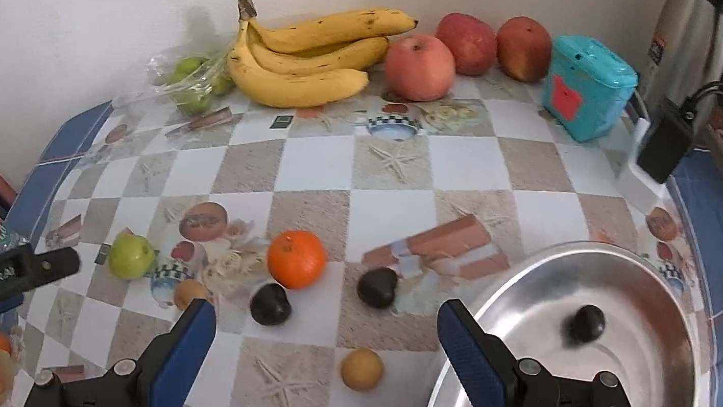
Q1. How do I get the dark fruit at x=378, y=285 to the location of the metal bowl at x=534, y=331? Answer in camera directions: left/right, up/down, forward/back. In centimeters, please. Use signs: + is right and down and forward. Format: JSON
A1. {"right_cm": 10.5, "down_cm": 3.3, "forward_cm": -2.7}

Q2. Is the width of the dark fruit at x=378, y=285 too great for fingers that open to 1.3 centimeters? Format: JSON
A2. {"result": true}

